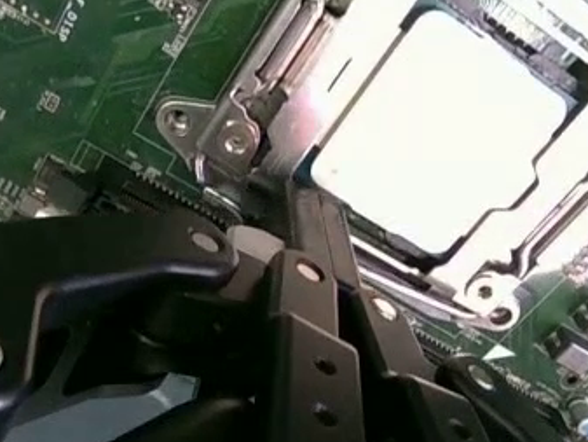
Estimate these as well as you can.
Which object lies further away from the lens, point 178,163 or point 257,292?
Point 178,163 is further.
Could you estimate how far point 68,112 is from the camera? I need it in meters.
Point 68,112 sits about 0.149 metres away.
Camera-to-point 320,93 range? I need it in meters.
The camera is 0.143 metres from point 320,93.
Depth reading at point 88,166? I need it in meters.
Close to 0.155 metres.
